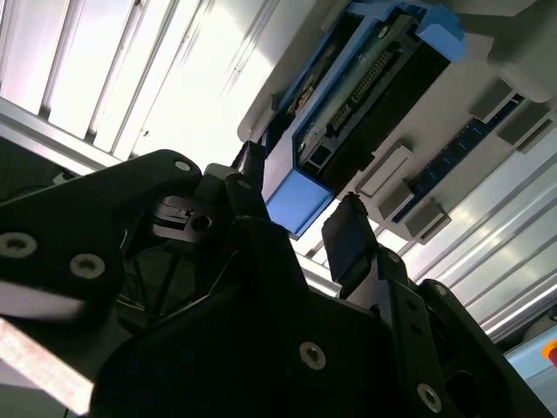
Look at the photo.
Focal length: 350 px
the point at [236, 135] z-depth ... 302 millimeters
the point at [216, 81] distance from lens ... 279 millimeters
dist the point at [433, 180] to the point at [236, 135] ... 173 millimeters
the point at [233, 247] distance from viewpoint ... 92 millimeters
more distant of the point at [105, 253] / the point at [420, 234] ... the point at [420, 234]
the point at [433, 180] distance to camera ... 290 millimeters
